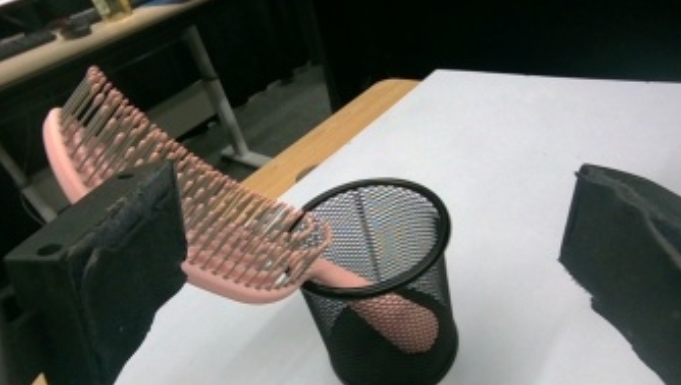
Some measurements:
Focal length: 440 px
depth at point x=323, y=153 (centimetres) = 54.2
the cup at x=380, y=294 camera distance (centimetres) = 19.4
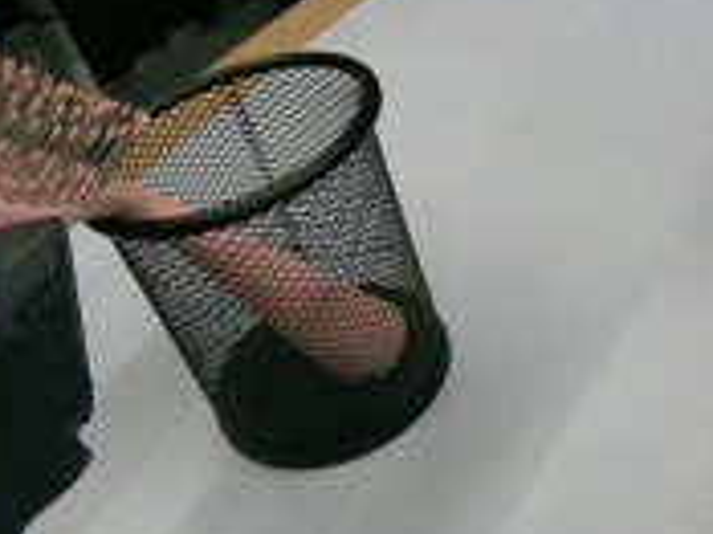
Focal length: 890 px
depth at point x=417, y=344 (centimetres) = 27.7
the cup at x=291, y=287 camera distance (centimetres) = 23.5
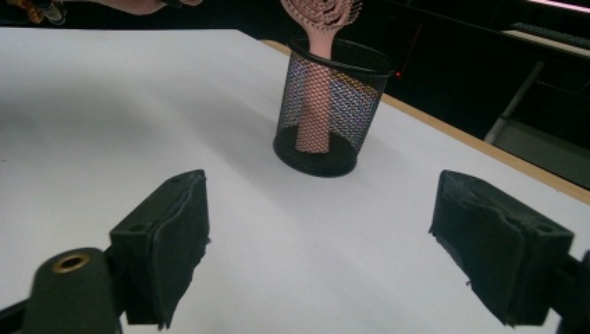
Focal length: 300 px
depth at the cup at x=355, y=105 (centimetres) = 23.3
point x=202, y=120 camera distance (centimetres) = 30.6
